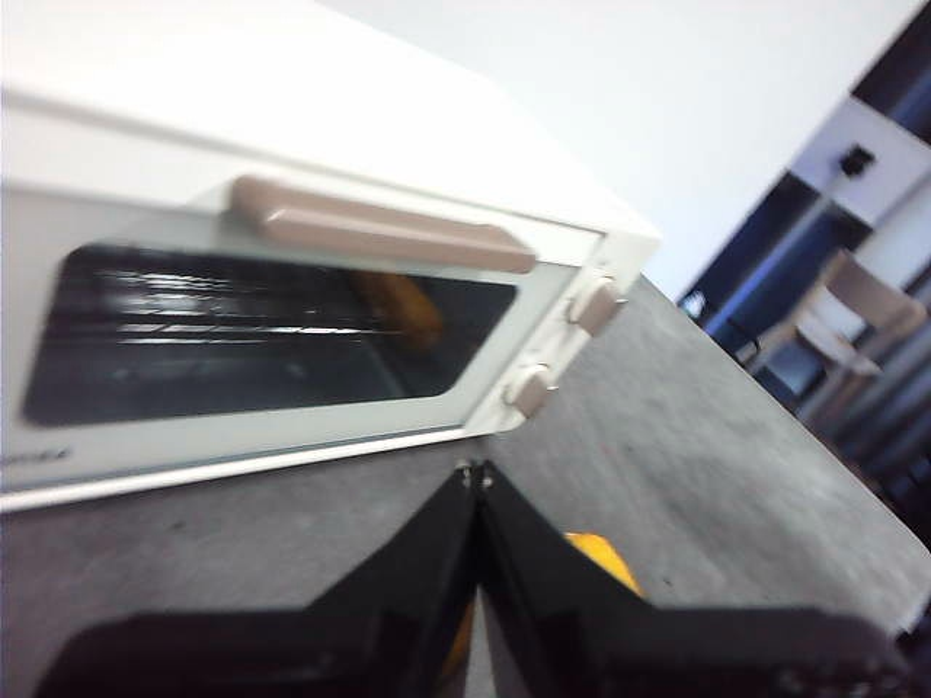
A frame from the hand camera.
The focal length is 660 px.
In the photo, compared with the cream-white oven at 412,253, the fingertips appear lower.
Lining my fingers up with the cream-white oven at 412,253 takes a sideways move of 2.5 cm left.
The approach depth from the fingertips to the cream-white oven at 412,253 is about 14.0 cm.
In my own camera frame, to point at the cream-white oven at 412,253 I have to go up.
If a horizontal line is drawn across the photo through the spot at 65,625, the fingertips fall above it.
